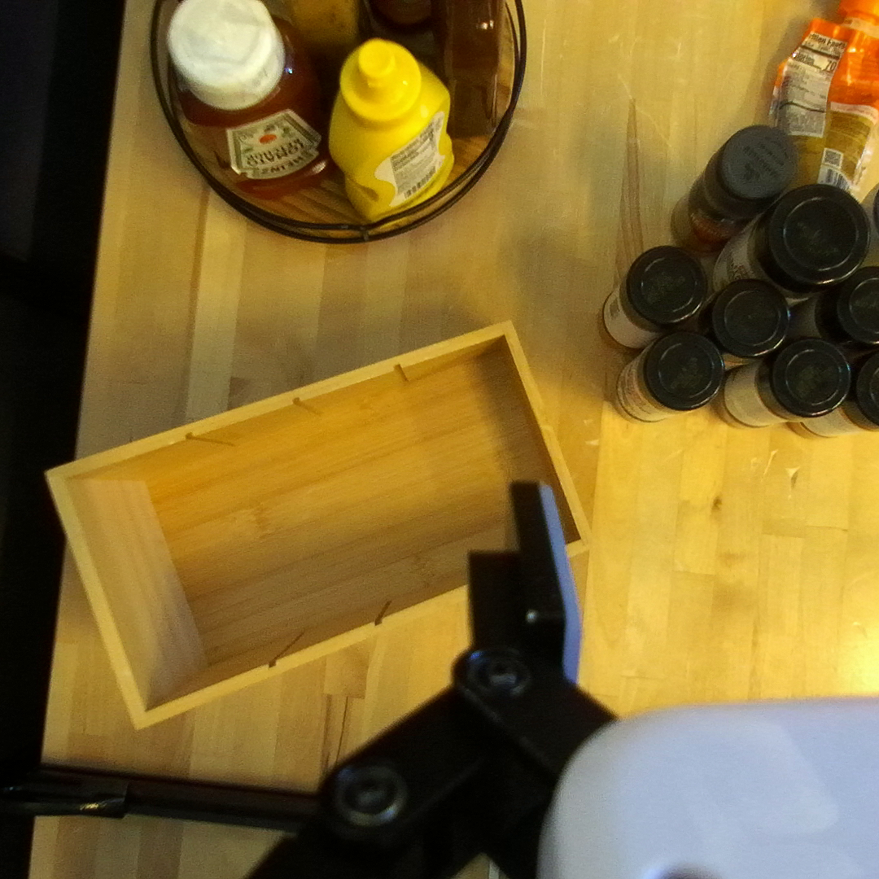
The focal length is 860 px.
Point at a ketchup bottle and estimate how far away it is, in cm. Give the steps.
Location: (251, 99)
Opposite edges: (181, 109), (317, 81)
Span in the image = sqrt((317 - 181)^2 + (109 - 81)^2) = 139 px
Physical span ≈ 7.2 cm
Distance from the camera = focal length * physical span / span in the image = 860 * 7.2 / 139 = 44.5 cm
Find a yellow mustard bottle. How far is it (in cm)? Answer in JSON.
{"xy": [391, 131], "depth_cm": 43.6}
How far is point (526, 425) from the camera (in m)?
0.57
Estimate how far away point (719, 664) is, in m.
0.57
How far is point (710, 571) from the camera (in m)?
0.57
